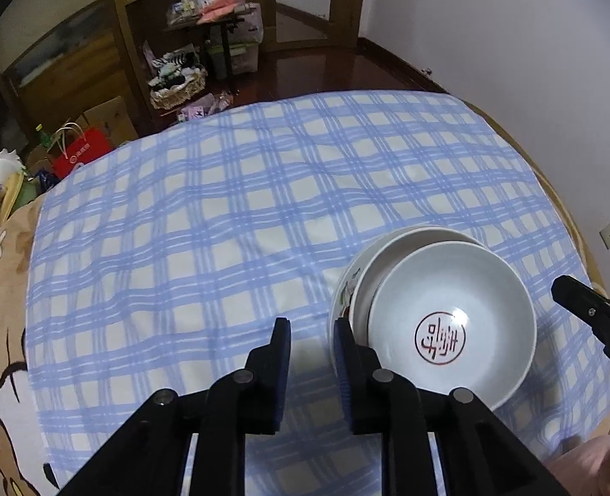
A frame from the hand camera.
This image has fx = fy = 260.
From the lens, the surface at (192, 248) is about 26 cm away.
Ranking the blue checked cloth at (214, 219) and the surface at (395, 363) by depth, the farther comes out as the blue checked cloth at (214, 219).
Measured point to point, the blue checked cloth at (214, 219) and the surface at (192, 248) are 4 cm apart.
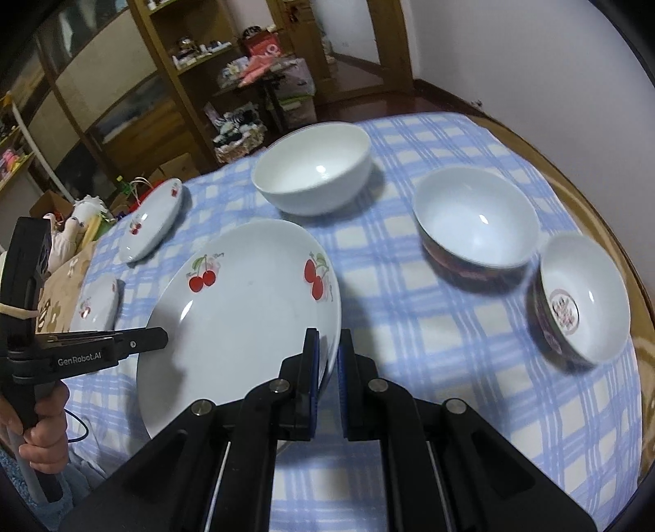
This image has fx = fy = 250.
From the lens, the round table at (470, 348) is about 16 cm away.
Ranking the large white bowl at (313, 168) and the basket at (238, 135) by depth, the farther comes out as the basket.
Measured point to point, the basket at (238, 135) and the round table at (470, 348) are 133 cm apart.
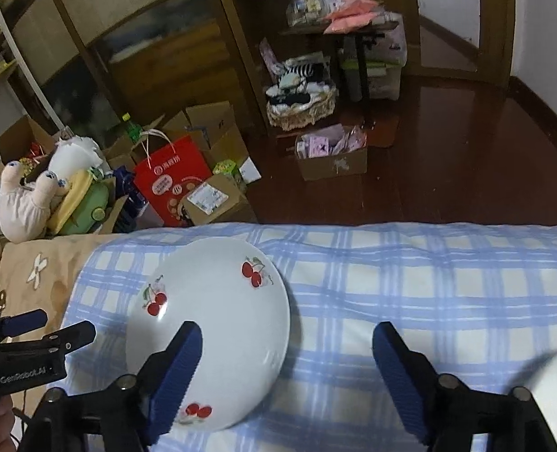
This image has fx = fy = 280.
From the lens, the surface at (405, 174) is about 89 cm away.
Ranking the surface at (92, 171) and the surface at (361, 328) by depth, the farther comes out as the surface at (92, 171).
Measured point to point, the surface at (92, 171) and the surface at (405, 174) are 101 cm apart.
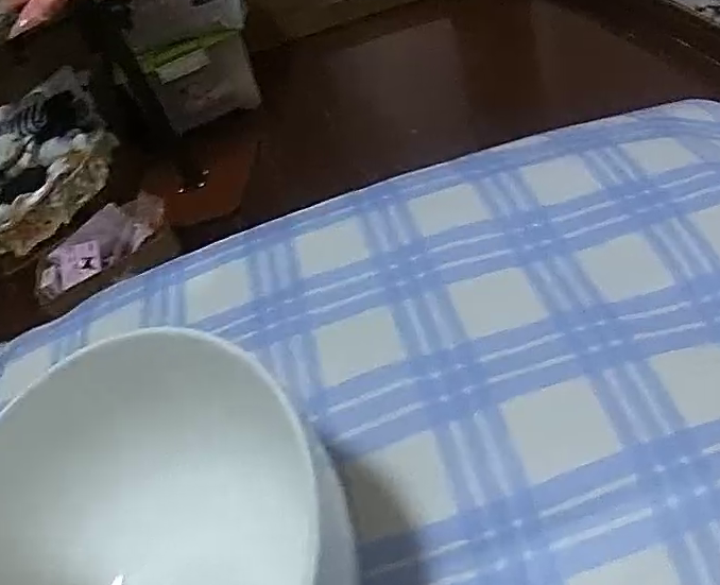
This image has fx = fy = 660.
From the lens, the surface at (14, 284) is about 109 cm away.
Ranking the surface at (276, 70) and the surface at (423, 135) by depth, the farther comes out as the surface at (276, 70).
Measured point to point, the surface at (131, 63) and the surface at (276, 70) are 62 cm apart.
